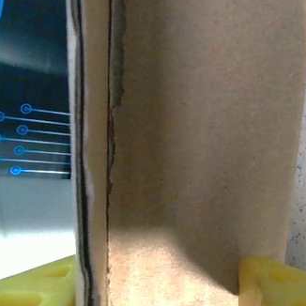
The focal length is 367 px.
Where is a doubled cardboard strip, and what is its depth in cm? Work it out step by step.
Location: (201, 105)
Edge pixels: (116, 135), (297, 146)
Size in the image = √((297 − 116)² + (146 − 135)²) = 181 px
Physical size ≈ 4.5 cm
Distance = focal length × physical size / size in the image = 367 × 4.5 / 181 = 9.1 cm
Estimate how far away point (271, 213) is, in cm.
9.1
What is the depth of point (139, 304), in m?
0.089
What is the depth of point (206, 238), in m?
0.090
